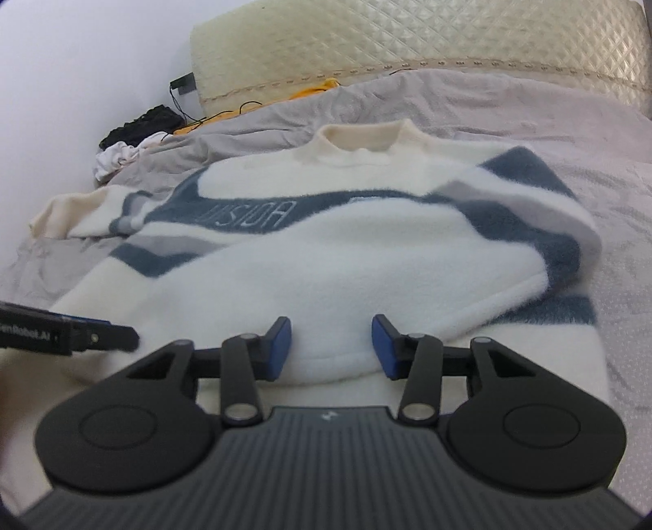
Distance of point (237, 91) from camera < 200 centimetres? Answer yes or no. yes
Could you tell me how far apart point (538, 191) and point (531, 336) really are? approximately 152 millimetres
